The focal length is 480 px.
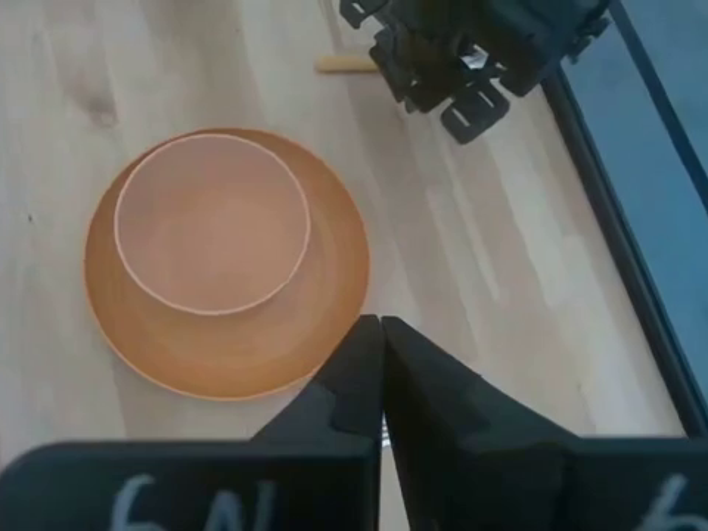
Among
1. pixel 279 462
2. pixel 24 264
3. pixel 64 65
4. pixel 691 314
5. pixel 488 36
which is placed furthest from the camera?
pixel 691 314

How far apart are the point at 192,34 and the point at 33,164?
0.668ft

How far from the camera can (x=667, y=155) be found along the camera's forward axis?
174.3 centimetres

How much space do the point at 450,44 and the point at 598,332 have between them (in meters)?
0.33

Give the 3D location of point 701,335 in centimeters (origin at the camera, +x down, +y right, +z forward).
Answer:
(23.0, 113.9, 159.8)

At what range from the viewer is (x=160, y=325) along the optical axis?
403 millimetres

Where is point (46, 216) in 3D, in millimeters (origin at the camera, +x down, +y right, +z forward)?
(-44, -274, 412)

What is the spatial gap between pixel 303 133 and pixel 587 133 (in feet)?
1.09

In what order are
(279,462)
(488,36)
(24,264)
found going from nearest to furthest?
(279,462) → (488,36) → (24,264)

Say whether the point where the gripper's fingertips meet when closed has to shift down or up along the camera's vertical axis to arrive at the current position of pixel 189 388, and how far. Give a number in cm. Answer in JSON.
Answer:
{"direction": "down", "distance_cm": 8.2}

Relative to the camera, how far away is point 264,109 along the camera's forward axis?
1.587ft

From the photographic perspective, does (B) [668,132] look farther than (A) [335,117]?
Yes

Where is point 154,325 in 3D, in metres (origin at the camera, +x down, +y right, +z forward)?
(0.051, -0.171, 0.402)

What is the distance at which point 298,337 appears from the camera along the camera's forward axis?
16.84 inches

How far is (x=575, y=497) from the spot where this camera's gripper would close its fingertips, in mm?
73

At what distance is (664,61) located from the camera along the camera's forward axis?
1844 mm

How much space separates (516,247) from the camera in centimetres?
51.2

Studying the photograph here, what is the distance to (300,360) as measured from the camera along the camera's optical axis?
1.358ft

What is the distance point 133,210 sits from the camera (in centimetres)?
38.1

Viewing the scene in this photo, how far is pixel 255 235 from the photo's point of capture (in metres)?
0.44

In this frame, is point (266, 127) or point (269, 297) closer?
point (269, 297)

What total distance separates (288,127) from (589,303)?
0.37 meters

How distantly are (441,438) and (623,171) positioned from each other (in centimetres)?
188.8

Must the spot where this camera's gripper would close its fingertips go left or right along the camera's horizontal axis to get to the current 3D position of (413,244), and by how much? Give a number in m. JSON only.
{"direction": "right", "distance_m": 0.054}

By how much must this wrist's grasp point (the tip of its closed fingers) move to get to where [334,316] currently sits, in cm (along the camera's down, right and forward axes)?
(2.8, -2.5, 33.0)

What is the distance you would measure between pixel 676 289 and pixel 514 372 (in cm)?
145.9

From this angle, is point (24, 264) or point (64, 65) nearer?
point (24, 264)
